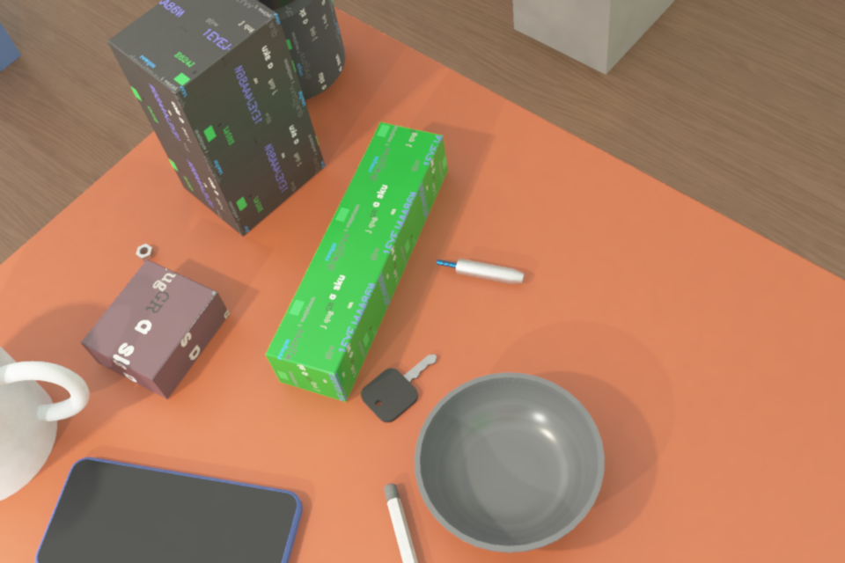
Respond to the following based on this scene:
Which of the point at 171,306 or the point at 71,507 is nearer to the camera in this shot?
the point at 71,507

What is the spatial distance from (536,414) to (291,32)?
30.0cm

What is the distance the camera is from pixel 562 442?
0.550 metres

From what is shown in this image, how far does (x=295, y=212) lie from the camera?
665mm

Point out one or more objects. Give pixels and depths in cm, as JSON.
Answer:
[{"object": "nut", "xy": [143, 250], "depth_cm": 66.0}, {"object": "key", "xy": [393, 391], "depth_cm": 58.4}]

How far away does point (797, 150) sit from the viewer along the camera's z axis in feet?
5.497

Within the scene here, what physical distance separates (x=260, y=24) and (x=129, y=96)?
145.5 centimetres

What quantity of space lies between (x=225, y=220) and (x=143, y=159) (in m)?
0.092

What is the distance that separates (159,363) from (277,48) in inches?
7.77

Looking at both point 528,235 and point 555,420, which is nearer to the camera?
point 555,420

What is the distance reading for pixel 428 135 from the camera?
2.093 ft

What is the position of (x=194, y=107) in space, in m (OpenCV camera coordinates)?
(-0.128, -0.098, 0.557)

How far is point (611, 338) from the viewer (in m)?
0.589

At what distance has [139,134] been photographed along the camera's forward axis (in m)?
1.864

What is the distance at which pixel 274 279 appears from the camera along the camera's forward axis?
25.14 inches

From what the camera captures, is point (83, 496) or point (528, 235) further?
point (528, 235)

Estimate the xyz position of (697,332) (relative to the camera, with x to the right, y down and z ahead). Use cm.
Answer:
(16.2, 3.0, 58.5)

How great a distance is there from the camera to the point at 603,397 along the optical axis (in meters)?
0.570
